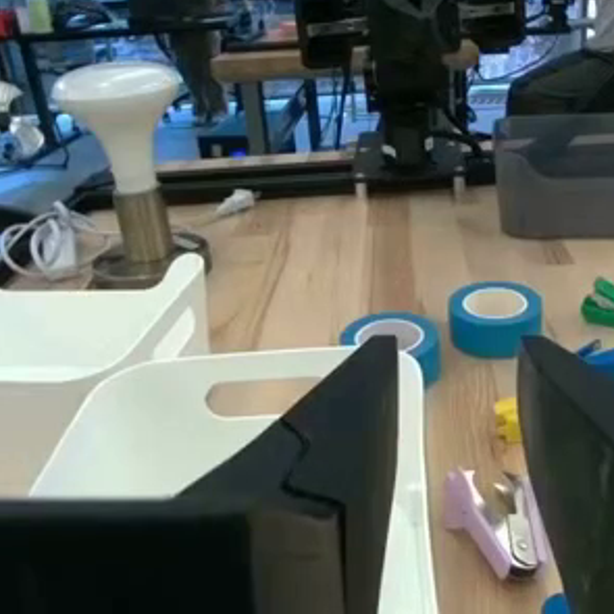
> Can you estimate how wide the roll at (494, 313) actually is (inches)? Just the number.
2.3
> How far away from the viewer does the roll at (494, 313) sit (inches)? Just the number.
17.6
